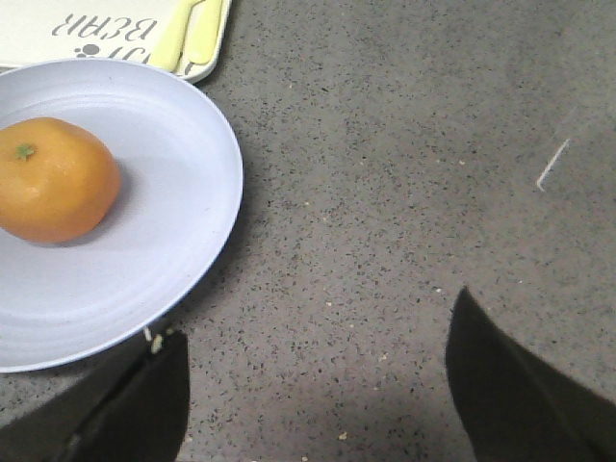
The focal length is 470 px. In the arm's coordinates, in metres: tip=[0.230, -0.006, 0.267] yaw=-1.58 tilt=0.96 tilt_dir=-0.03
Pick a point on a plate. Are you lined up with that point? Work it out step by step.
Plate: at (184, 220)
Spot straight below the gripper: (311, 452)
Error right in the image ≈ -0.080 m
Error up in the image ≈ 0.136 m
Image right, in the arm's axes = (cos(yaw), sin(yaw)) = (cos(-1.58), sin(-1.58)) = (-0.009, -1.000)
Image up, in the arm's axes = (-sin(yaw), cos(yaw)) = (1.000, -0.009)
Move = error right · image right + error up · image up = -0.080 · (-0.009, -1.000) + 0.136 · (1.000, -0.009) = (0.137, 0.079) m
Goal = tip + move = (0.230, -0.006) + (0.137, 0.079) = (0.367, 0.073) m
Length of the move = √(0.137² + 0.079²) = 0.158 m
Lined up (within 0.02 m)? 0.158 ≥ 0.02, so no
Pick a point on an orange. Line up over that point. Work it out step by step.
Orange: at (53, 180)
Spot straight below the gripper: (311, 452)
Error right in the image ≈ -0.139 m
Error up in the image ≈ 0.127 m
Image right, in the arm's axes = (cos(yaw), sin(yaw)) = (cos(-1.58), sin(-1.58)) = (-0.009, -1.000)
Image up, in the arm's axes = (-sin(yaw), cos(yaw)) = (1.000, -0.009)
Move = error right · image right + error up · image up = -0.139 · (-0.009, -1.000) + 0.127 · (1.000, -0.009) = (0.128, 0.138) m
Goal = tip + move = (0.230, -0.006) + (0.128, 0.138) = (0.358, 0.132) m
Length of the move = √(0.128² + 0.138²) = 0.188 m
Lined up before moving (within 0.02 m)? 0.188 ≥ 0.02, so no
